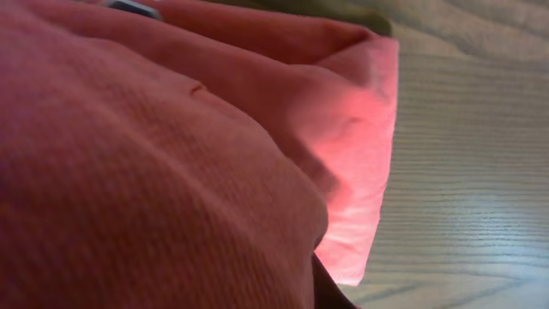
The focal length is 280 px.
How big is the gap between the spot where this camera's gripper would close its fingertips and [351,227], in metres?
0.096

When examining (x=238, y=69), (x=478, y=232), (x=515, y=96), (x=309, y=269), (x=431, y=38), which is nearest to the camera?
(x=309, y=269)

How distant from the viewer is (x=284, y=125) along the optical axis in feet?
0.485

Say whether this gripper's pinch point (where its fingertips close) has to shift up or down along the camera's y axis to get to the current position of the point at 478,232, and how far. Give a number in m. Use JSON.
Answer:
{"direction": "down", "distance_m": 0.028}

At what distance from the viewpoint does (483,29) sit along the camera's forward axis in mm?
162

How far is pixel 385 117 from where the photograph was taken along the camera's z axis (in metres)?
0.158

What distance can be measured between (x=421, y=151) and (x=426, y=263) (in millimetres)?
102

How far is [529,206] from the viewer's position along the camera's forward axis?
21.8 cm

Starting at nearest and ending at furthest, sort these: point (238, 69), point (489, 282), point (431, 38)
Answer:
point (238, 69) → point (431, 38) → point (489, 282)

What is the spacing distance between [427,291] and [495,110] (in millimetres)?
158

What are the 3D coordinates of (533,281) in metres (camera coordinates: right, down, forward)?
(0.236, 0.115, 0.254)

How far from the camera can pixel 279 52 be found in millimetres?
147

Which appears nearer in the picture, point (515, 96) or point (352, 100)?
point (352, 100)

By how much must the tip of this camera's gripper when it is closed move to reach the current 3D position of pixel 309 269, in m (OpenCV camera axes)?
(0.009, -0.005, -0.026)

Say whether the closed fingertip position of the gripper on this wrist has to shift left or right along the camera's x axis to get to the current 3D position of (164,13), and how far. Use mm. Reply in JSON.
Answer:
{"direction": "left", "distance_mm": 54}

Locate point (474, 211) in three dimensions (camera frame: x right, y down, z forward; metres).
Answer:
(0.152, 0.043, 0.213)

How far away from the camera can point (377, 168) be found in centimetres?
16.9

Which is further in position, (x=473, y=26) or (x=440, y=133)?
(x=440, y=133)

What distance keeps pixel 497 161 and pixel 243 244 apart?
0.215m

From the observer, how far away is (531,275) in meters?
0.250

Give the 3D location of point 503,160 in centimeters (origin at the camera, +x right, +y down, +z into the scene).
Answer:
(16.3, 0.3, 19.8)

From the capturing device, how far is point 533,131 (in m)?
0.193

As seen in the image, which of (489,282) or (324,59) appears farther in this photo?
(489,282)

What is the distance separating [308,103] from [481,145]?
13.6cm

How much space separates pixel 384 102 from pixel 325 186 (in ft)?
0.190

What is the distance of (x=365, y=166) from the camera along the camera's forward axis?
16.6cm
